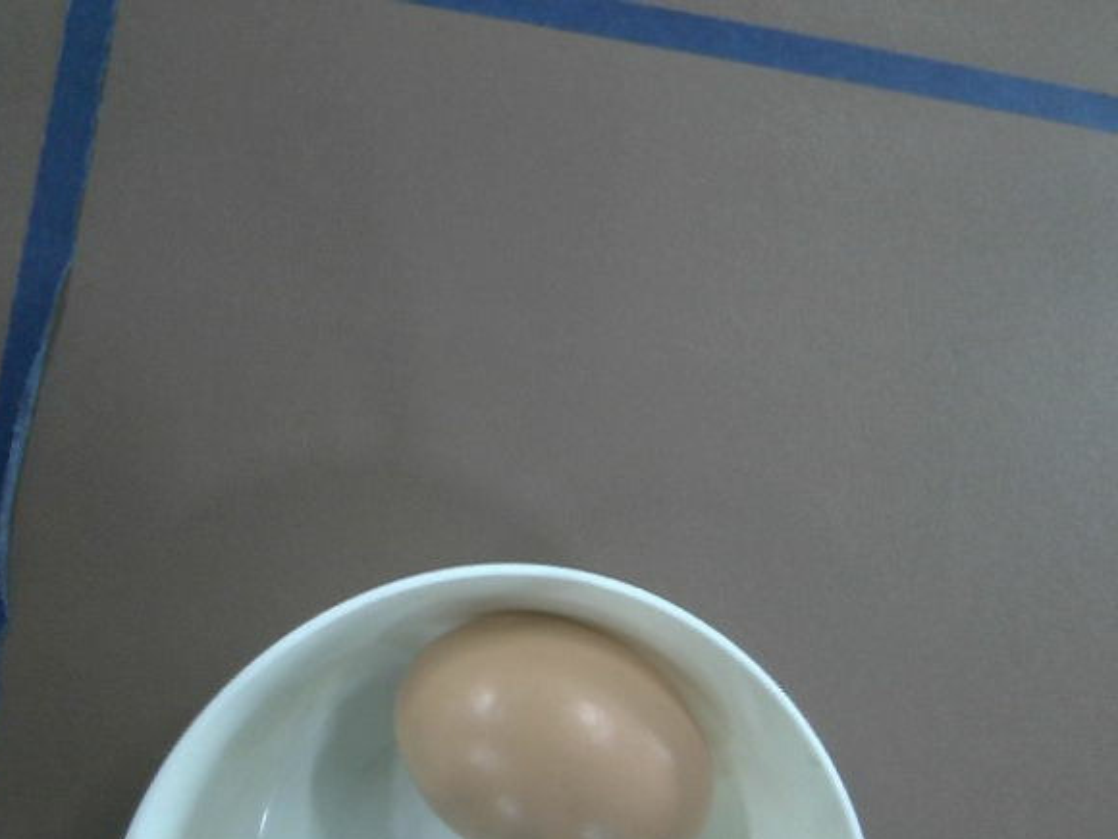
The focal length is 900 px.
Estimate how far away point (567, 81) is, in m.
0.205
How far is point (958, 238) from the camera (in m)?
0.215
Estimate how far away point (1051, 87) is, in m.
0.223
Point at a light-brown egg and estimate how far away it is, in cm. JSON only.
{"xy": [559, 753], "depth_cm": 14.9}
